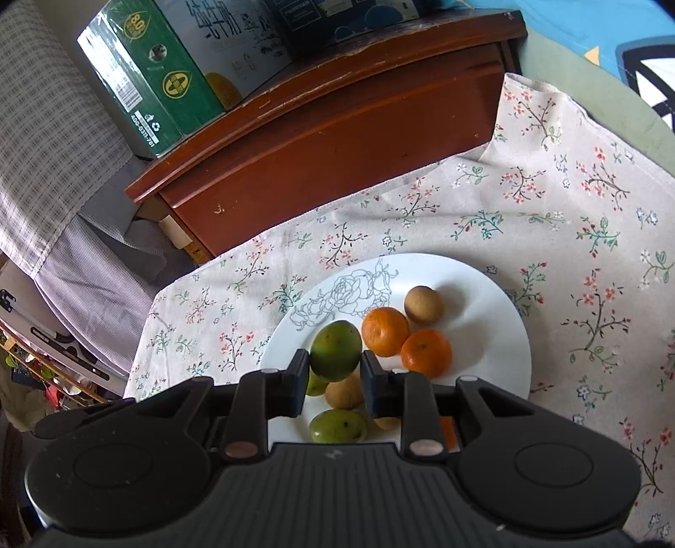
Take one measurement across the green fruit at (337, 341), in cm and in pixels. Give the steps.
Physical size ≈ 3.0 cm
Endpoints: (328, 381), (343, 320)
Size in pixels = √((343 − 328)² + (381 − 320)²) = 63 px
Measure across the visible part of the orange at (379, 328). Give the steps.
Physical size ≈ 3.2 cm
Endpoints: (363, 319), (403, 342)
Size in pixels = √((403 − 363)² + (342 − 319)²) = 46 px
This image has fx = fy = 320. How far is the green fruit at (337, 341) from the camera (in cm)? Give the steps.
Depth = focal length × physical size ÷ size in pixels = 320 × 3.0 ÷ 63 = 15.2 cm
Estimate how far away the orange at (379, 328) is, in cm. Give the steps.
Depth = focal length × physical size ÷ size in pixels = 320 × 3.2 ÷ 46 = 22.3 cm
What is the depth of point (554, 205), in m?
0.23
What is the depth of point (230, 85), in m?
0.27
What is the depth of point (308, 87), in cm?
24.8
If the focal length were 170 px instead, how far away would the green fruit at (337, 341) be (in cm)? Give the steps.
Depth = focal length × physical size ÷ size in pixels = 170 × 3.0 ÷ 63 = 8.1 cm
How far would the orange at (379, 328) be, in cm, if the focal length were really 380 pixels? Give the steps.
Depth = focal length × physical size ÷ size in pixels = 380 × 3.2 ÷ 46 = 26.4 cm
